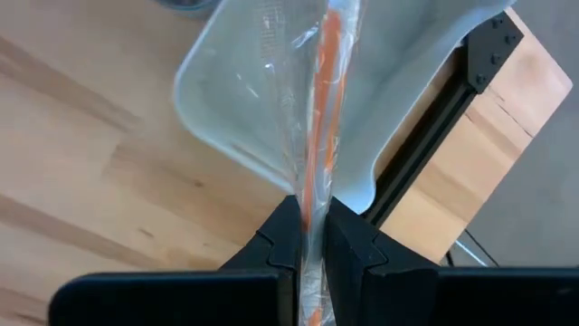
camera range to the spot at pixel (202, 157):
9.4 in.
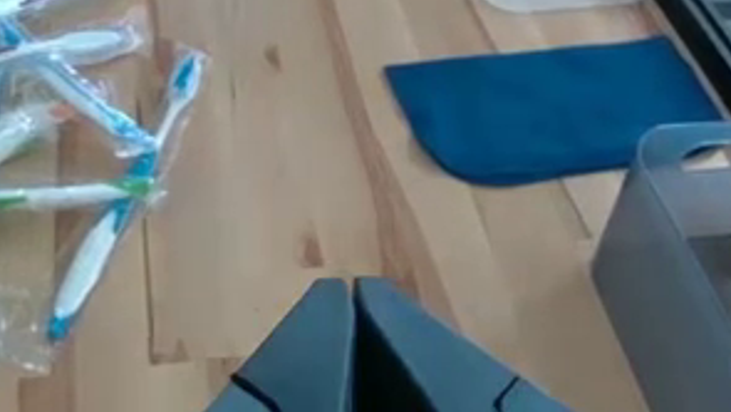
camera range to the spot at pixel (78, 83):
16.7 in.
